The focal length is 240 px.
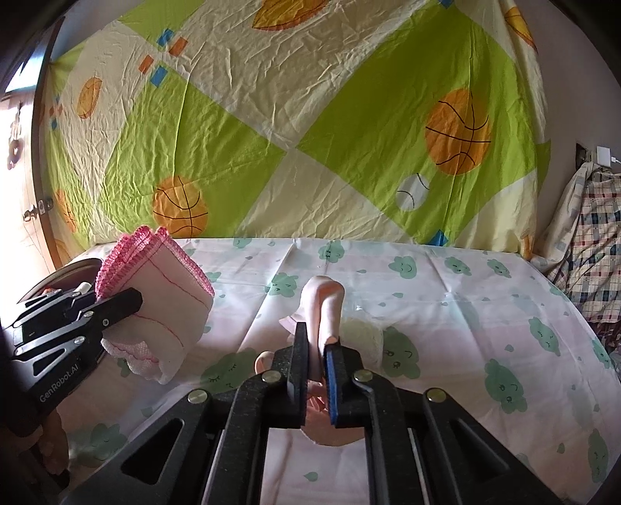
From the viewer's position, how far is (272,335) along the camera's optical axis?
23.0cm

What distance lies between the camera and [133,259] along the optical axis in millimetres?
140

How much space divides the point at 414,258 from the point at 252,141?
33.1 centimetres

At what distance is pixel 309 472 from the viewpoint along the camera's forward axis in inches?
4.41

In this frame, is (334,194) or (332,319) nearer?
(332,319)

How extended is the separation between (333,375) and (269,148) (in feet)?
1.227

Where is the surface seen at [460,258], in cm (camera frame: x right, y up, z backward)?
(25.6, 1.5, -35.9)

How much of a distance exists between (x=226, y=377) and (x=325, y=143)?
358mm

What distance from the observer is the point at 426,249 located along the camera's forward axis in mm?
394

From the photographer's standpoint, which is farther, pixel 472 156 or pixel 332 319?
pixel 472 156

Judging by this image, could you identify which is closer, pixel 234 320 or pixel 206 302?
pixel 206 302

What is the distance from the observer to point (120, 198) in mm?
421

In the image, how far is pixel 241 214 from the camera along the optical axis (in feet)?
1.442

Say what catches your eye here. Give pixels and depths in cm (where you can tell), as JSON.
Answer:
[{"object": "cloud-print sheet", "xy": [466, 310], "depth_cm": 24.5}, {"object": "pale pink cloth", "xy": [326, 306], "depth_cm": 11.3}, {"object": "clear plastic packet", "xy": [365, 334]}]

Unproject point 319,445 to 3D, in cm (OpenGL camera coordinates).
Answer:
(0.4, -12.2, -13.1)

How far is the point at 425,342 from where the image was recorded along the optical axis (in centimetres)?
21.0

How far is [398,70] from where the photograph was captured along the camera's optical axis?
26.6 centimetres

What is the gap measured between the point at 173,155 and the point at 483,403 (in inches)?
22.50
